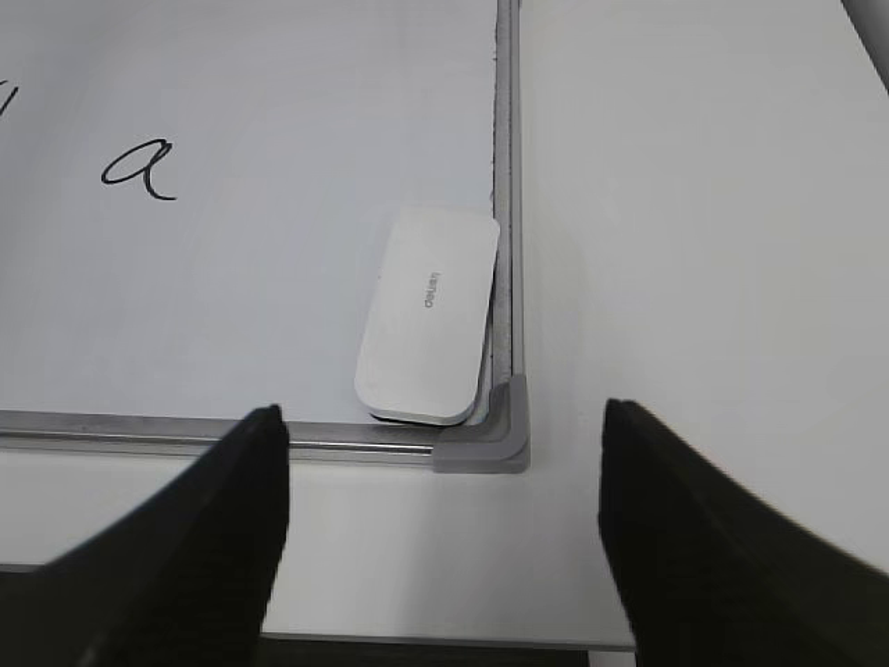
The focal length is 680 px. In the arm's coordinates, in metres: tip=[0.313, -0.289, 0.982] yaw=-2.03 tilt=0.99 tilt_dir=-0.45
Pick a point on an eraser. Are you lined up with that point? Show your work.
Eraser: at (427, 314)
Where the gripper would land if it went straight down: (440, 623)
Offset right in the image ≈ -0.004 m
Offset up in the image ≈ 0.148 m
Image right, in the arm's axes = (cos(yaw), sin(yaw)) = (cos(-2.03), sin(-2.03)) = (-0.443, -0.896)
Image up, in the arm's axes = (-sin(yaw), cos(yaw)) = (0.896, -0.443)
Move = offset right × image right + offset up × image up = -0.004 × (-0.443, -0.896) + 0.148 × (0.896, -0.443) = (0.134, -0.062) m
Goal = tip + move = (0.313, -0.289) + (0.134, -0.062) = (0.447, -0.351) m
Distance to move = √(0.134² + (-0.062)²) = 0.148 m
Lined up (within 0.02 m)? 0.148 ≥ 0.02, so no
